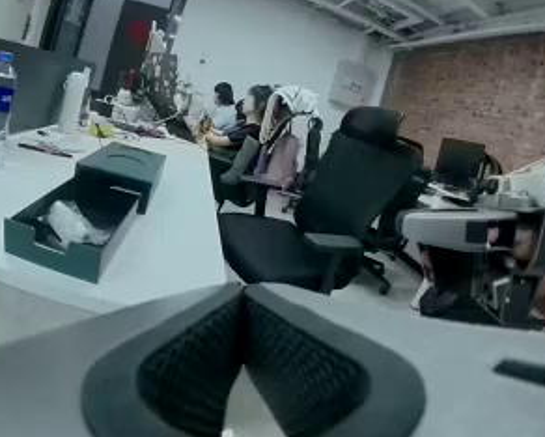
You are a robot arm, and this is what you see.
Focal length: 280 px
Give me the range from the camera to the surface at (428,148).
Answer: 9.8 ft.
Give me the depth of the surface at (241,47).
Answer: 10.6 ft.
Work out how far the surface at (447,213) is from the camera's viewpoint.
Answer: 0.8 ft.
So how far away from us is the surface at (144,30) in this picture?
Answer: 9.8 ft.
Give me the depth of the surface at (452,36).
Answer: 8.2 ft.
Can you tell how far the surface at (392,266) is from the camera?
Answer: 9.0 ft.
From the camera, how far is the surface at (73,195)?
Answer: 1.4 ft.
